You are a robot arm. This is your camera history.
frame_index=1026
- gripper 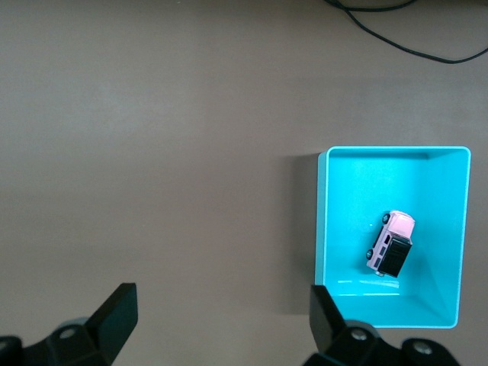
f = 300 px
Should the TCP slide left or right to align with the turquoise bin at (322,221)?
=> right
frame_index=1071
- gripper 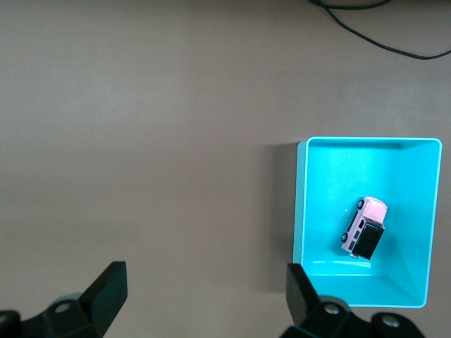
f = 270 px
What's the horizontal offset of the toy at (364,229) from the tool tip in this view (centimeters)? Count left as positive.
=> -27.5
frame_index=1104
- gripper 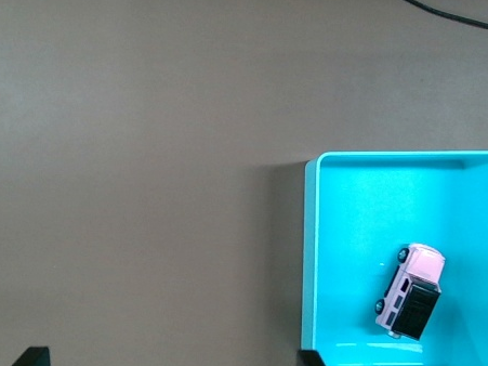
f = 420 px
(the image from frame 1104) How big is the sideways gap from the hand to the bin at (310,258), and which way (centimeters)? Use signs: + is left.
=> -13.4
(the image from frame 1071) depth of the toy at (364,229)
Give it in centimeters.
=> 51.4
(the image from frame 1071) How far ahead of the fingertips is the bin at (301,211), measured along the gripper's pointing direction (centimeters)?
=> 30.1
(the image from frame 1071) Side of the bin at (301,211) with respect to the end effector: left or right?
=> right
